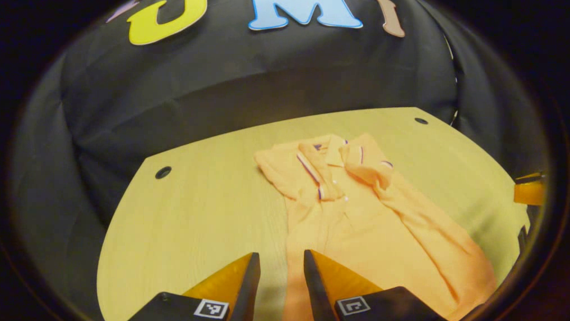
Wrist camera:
Q1. hey which is further back, the spot at (264, 243) or the spot at (165, 201)
A1. The spot at (165, 201)

Q2. What's the range from the camera to the spot at (369, 173)? Roughly is fine.
A2. 29 centimeters

Q3. Camera distance of the spot at (206, 99)? Roughly is fine.
A3. 52 centimeters

Q4. Which is further into the scene, the spot at (310, 99) or the spot at (318, 175)?
A4. The spot at (310, 99)

Q5. Is the spot at (141, 225) less than 45 centimeters away from where the picture was taken?
A5. Yes

Q6. Please determine how far apart the spot at (310, 99) and the spot at (264, 243) are. Roughly is fine.
A6. 54 centimeters

